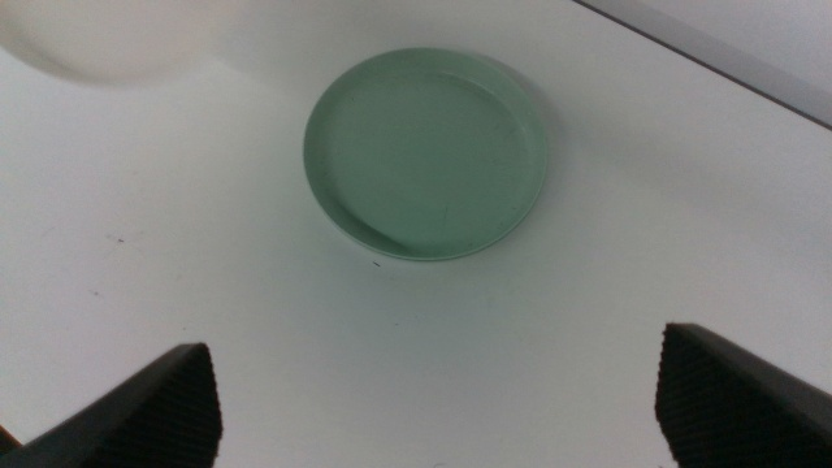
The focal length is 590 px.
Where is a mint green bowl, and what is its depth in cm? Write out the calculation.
Pixel: (425, 154)
Edge pixels: (304, 154), (546, 154)
Size in the image = 546 - 304 = 242 px
Physical size ~ 18.9 cm
Depth = focal length * physical size / size in the image = 590 * 18.9 / 242 = 46.1 cm
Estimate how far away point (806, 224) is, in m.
0.448
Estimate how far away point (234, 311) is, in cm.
42.4
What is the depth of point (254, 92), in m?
0.485
